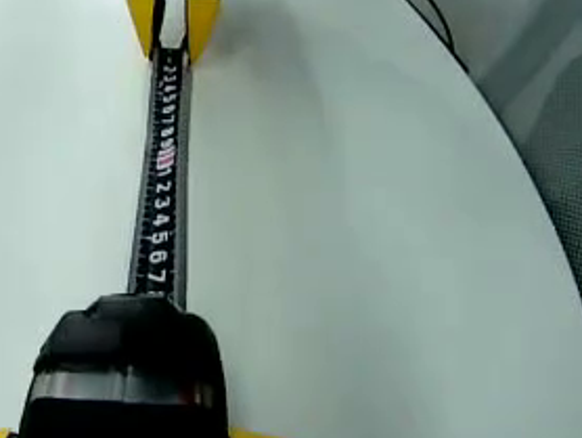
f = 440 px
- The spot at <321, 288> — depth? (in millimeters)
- around 198 mm
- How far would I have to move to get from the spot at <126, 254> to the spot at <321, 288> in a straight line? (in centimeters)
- around 8.8 cm
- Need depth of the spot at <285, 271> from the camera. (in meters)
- around 0.199 m
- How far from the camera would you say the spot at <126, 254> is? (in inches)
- around 7.2 in
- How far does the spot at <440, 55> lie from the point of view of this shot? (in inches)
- around 15.6 in
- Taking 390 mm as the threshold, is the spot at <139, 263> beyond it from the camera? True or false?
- false
